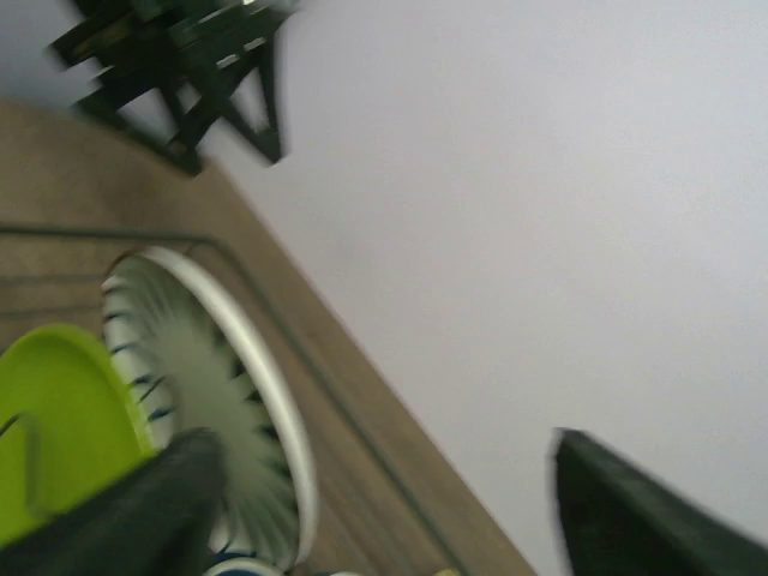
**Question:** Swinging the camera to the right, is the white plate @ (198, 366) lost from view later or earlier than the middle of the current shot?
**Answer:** earlier

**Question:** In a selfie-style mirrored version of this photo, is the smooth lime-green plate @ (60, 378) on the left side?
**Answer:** no

